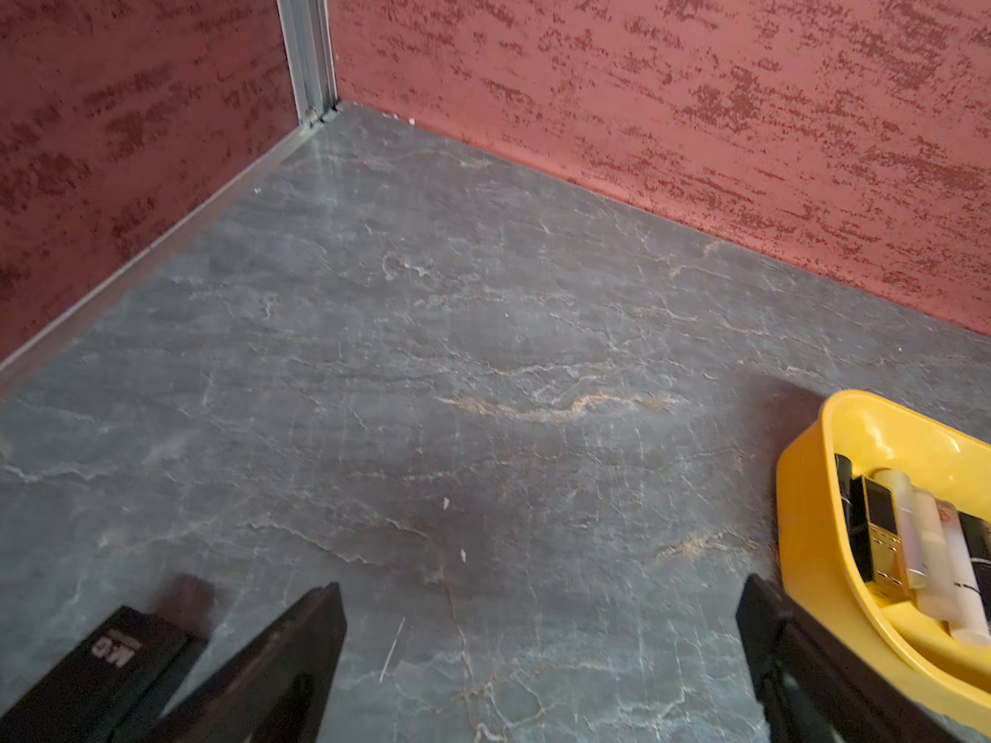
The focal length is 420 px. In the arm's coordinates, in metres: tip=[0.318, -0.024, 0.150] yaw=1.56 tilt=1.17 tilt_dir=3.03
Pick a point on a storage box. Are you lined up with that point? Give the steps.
Storage box: pixel (952, 462)
Spot straight below the gripper: (471, 673)
Error right in the picture ≈ 0.323 m
Error up in the picture ≈ 0.117 m
Picture right, in the arm's axes = (cos(yaw), sin(yaw)) = (cos(1.56), sin(1.56)) = (0.011, 1.000)
Picture up, in the arm's axes = (-sin(yaw), cos(yaw)) = (-1.000, 0.011)
Move = error right * picture right + error up * picture up = 0.323 * (0.011, 1.000) + 0.117 * (-1.000, 0.011) = (-0.113, 0.324) m
Goal = tip + move = (0.318, -0.024) + (-0.113, 0.324) = (0.205, 0.300) m
Distance to move = sqrt((-0.113)^2 + 0.324^2) = 0.343 m
Lined up (within 0.02 m)? 0.343 >= 0.02, so no
